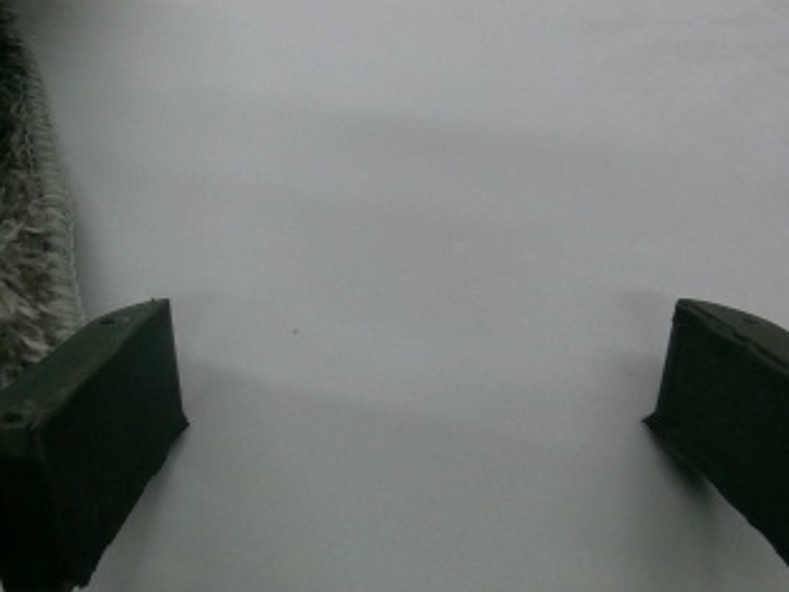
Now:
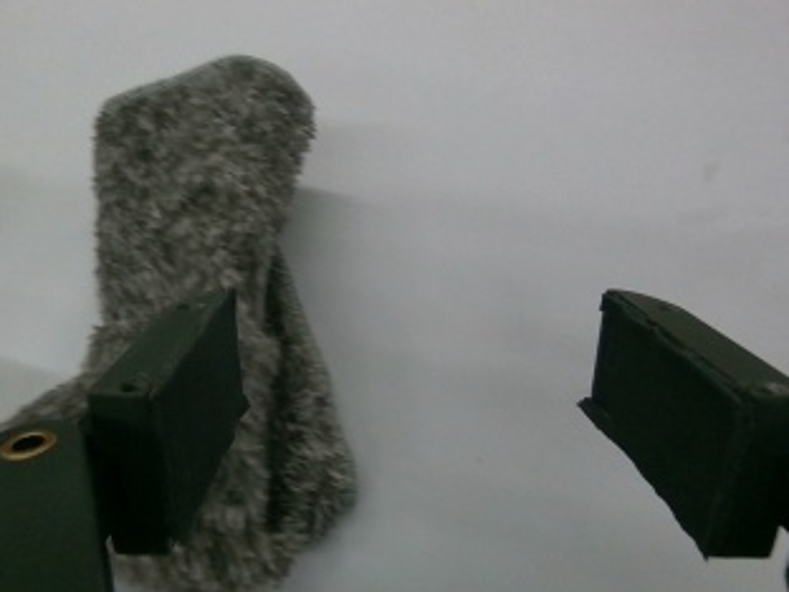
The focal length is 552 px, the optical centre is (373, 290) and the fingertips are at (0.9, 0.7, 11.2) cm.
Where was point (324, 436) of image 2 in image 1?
[28, 287]
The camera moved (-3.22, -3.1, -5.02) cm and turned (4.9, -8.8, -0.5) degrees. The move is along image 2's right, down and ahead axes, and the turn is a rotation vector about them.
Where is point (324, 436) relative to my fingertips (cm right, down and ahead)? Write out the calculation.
In image 1: (28, 287)
Lens distortion: small
With the camera's turn undone = (28, 287) rotated by (-4.9, 8.8, 0.5) degrees = (135, 330)
Shift in x = 135 - 324 = -189 px
Pixels from centre = 135 - 373 = -238 px
Depth = (focal length * move right - pixels from centre * move ahead) / shift = (552 * (-3.22) - (-238) * (-5.02)) / (-189) = (-1777.44 - 1194.76) / (-189) = -2972.2 / (-189) = 15.7 cm
Right of the camera = (x - centre x) * depth / focal length = (324 - 373) * 15.7 / 552 = -1.4 cm
Down from the camera = (y - centre y) * depth / focal length = (436 - 290) * 15.7 / 552 = 4.2 cm
Offset = (right, down, depth) - fingertips = (-1.4, 4.2, 15.7) - (0.9, 0.7, 11.2) = (-2.3, 3.5, 4.5) cm
Is that point where the fingertips would close? no
